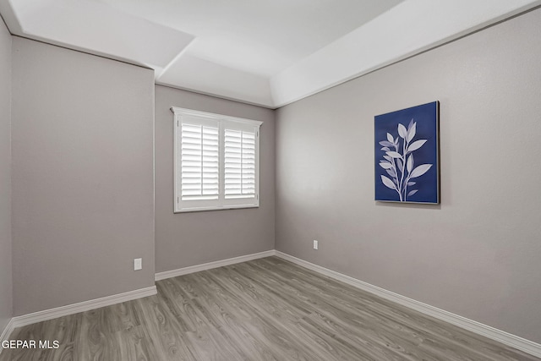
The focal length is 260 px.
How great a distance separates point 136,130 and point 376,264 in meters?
3.03

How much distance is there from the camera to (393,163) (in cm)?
274

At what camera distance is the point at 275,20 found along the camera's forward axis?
2.65 metres

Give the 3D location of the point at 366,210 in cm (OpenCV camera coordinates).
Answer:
(111, 35, 306)

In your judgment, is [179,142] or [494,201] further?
[179,142]

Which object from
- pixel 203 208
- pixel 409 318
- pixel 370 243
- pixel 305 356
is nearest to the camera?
pixel 305 356

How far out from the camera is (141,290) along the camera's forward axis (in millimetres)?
2898

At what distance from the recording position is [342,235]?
334 centimetres

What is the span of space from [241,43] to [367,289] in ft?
10.5

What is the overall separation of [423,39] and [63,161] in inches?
138

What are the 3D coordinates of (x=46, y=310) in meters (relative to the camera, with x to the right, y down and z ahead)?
(-2.05, 1.19, 2.42)

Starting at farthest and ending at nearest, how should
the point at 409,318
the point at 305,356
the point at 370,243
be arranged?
1. the point at 370,243
2. the point at 409,318
3. the point at 305,356

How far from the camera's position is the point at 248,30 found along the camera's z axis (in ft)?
9.29

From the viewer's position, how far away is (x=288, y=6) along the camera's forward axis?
96.1 inches

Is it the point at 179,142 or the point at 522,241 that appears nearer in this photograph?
the point at 522,241

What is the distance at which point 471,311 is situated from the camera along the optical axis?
2.23 metres

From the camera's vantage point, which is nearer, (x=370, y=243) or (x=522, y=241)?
(x=522, y=241)

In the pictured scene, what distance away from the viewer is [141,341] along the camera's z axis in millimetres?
2105

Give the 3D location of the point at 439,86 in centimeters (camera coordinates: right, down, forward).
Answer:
(154, -85, 240)

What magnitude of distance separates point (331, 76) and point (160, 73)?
6.78ft

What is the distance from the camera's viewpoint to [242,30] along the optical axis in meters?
2.81

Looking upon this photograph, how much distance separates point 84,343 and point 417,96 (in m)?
3.61

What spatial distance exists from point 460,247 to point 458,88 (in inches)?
54.2
